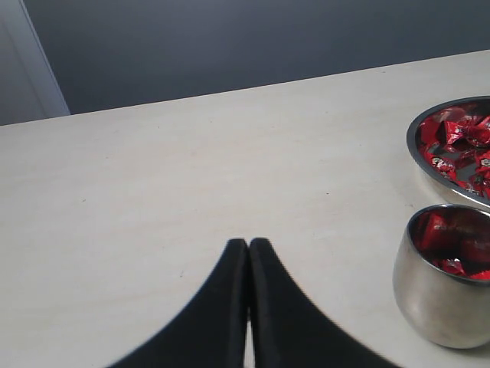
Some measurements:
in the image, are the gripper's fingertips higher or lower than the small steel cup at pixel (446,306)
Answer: higher
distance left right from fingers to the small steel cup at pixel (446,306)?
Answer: 130 millimetres to the right
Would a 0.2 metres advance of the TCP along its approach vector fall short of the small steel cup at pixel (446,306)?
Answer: no
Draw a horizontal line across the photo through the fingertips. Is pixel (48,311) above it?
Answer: no
